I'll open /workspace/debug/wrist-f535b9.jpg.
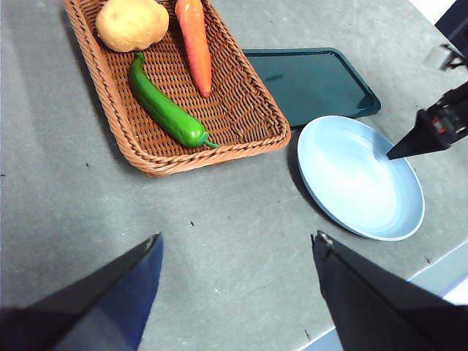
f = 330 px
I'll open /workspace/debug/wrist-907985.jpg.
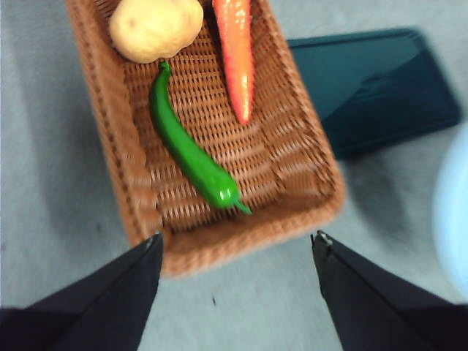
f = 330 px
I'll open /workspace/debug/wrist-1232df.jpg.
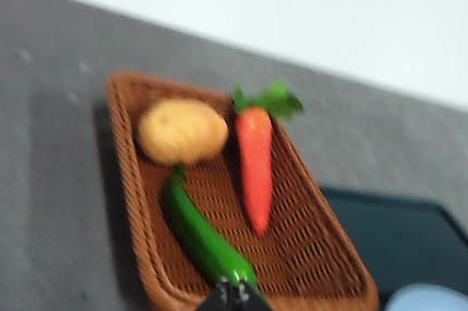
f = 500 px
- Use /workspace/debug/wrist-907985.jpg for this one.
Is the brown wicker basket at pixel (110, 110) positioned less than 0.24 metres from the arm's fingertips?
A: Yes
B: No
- A: Yes
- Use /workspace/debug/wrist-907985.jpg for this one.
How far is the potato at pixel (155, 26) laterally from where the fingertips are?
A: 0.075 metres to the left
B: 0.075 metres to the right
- A: 0.075 metres to the left
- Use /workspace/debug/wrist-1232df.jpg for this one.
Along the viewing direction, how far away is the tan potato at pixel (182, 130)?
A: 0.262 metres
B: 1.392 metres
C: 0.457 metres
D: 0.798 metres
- C: 0.457 metres
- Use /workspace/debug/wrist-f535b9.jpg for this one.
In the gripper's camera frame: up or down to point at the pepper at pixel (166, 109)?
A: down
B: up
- B: up
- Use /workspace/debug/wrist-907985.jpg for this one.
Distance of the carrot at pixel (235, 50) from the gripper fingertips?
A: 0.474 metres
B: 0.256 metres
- B: 0.256 metres
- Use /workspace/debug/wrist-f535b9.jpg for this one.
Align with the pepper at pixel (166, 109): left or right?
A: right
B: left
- B: left
